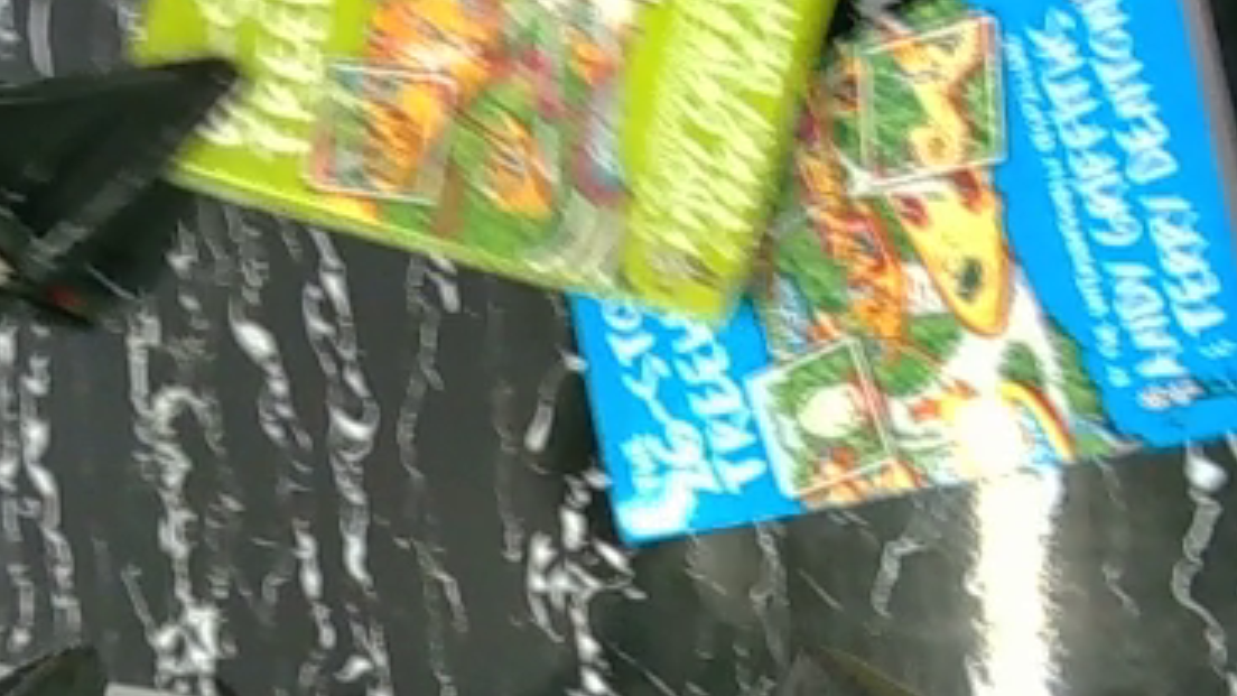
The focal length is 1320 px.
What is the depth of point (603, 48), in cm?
36.7
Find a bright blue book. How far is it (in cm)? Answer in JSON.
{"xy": [1016, 260], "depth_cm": 34.3}
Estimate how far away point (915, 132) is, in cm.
35.7
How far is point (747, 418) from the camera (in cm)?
40.6
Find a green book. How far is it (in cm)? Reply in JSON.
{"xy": [522, 18], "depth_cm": 37.3}
